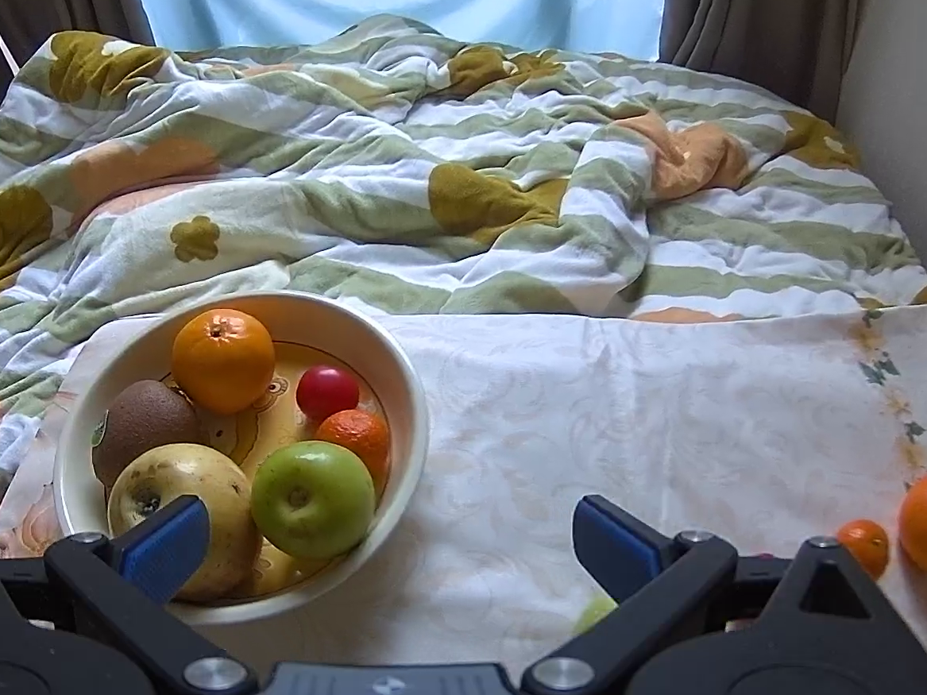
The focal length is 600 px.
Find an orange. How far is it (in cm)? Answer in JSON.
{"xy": [222, 352], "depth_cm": 29.3}
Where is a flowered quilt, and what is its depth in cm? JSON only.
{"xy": [394, 165], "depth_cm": 72.9}
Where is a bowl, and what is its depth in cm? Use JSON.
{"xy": [306, 327], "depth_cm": 34.0}
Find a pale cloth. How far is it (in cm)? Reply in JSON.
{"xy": [765, 434], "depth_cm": 28.3}
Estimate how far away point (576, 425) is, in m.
0.301
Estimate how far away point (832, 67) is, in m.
0.902
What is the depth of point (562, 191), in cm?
72.8
